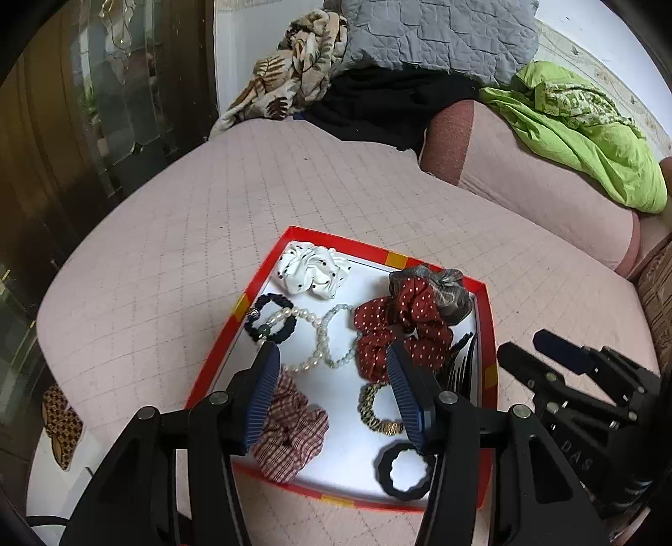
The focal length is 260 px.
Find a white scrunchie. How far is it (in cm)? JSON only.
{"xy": [313, 269], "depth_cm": 24.5}
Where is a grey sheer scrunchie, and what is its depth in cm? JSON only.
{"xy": [444, 289], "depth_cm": 22.2}
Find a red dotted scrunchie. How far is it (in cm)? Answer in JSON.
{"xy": [399, 331], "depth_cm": 22.8}
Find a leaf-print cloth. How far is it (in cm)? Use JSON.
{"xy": [293, 75], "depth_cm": 55.5}
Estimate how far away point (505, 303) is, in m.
0.315
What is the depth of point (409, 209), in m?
0.429
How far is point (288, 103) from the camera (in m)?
0.583
